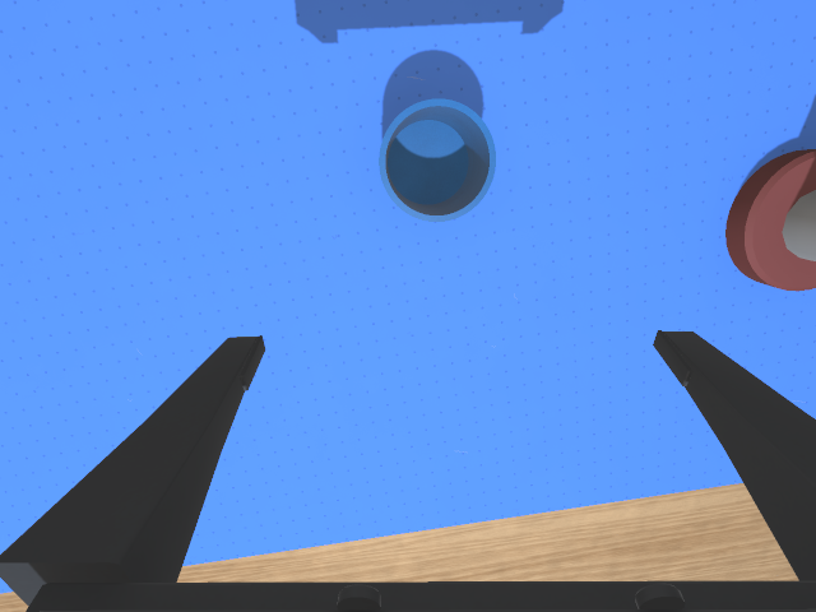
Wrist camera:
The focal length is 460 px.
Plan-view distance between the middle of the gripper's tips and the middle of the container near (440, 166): 43 mm
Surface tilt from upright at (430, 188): 90 deg
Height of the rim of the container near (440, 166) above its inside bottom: 54 mm
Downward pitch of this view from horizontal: 73 deg
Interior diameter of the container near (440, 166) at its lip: 53 mm
